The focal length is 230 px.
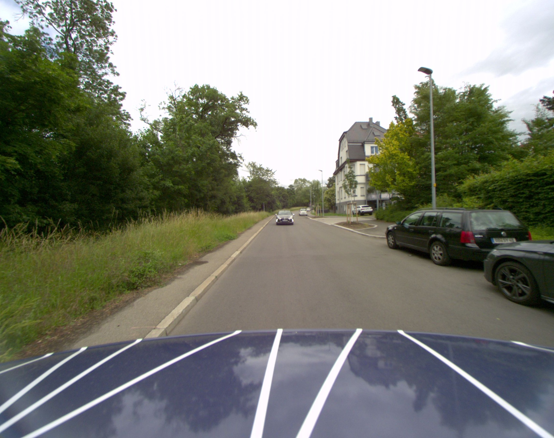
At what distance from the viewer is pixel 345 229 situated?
16628mm

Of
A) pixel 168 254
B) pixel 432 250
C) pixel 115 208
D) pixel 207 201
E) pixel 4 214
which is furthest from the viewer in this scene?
pixel 207 201

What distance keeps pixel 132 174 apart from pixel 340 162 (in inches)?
1589

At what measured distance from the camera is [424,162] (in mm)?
20418

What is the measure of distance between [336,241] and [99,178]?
12.4 meters

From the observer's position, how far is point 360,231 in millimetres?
14698

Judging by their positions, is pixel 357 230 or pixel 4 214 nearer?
pixel 4 214

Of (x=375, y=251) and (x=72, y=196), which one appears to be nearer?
(x=375, y=251)

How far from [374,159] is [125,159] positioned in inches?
756

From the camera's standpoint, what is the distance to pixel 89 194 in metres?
12.9

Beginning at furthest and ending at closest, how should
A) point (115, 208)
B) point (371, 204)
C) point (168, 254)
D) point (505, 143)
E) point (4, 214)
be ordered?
point (371, 204), point (505, 143), point (115, 208), point (4, 214), point (168, 254)

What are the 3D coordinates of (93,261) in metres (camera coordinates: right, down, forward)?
(-3.70, 0.86, 4.84)

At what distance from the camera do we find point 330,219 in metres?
28.6

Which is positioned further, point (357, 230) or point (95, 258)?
point (357, 230)

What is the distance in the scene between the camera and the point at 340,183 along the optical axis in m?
46.6

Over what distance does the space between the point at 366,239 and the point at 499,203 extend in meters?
5.16

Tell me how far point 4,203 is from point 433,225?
550 inches

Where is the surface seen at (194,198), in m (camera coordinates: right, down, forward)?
(-8.62, -2.17, 24.67)

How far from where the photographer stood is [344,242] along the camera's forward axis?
10.8m

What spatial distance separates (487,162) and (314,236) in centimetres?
1313

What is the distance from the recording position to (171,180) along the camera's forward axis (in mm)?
19919

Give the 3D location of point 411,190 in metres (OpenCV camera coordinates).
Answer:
(10.58, -2.21, 18.15)

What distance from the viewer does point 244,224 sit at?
18.5m
